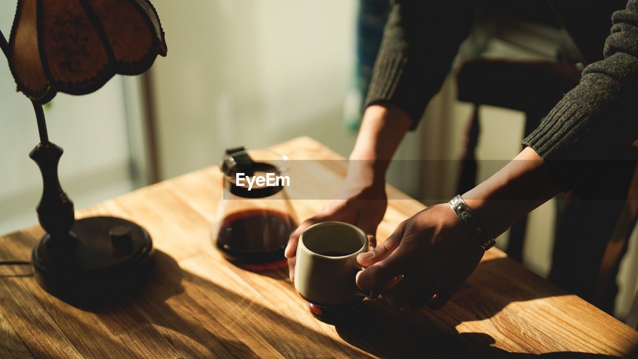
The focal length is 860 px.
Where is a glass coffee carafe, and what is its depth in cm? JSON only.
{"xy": [254, 209], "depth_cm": 105.9}
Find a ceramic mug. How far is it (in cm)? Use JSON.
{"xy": [330, 264], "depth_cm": 89.5}
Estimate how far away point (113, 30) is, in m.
0.88
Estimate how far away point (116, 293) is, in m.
1.00
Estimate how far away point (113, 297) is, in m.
1.01
